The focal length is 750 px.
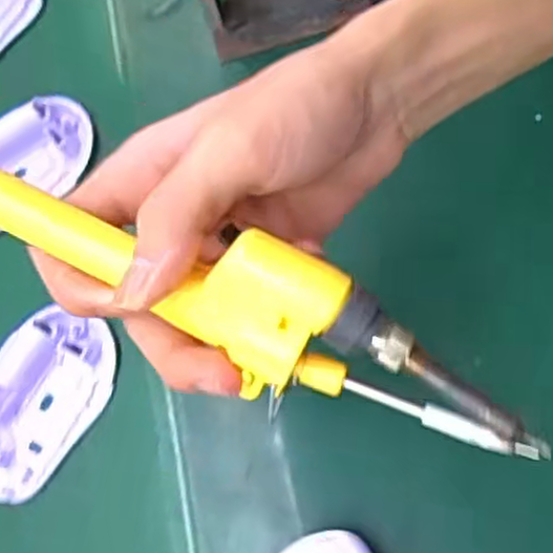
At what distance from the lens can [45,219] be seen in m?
0.248

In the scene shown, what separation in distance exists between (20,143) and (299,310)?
27.2 centimetres

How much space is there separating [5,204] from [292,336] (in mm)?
98

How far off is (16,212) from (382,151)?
4.86 inches

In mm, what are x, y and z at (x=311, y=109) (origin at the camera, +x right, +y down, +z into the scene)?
(11, -53, 235)

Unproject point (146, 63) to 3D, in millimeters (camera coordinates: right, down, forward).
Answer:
(-80, -135, 486)

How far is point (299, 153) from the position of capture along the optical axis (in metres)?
0.234

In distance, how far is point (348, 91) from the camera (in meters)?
0.246

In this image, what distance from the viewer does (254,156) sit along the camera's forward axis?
0.229 meters

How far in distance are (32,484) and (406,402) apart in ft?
0.777

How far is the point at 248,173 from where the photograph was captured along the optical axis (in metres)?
0.230

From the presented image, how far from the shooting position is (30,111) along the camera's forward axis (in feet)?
1.447

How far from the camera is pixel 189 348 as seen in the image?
0.806 ft

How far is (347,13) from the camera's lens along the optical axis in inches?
17.17

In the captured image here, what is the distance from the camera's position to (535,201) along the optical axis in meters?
0.410

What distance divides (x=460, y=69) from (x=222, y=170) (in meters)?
0.112

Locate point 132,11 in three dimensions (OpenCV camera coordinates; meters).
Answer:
(-0.085, -0.161, 0.467)

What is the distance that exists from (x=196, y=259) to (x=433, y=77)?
11.6cm
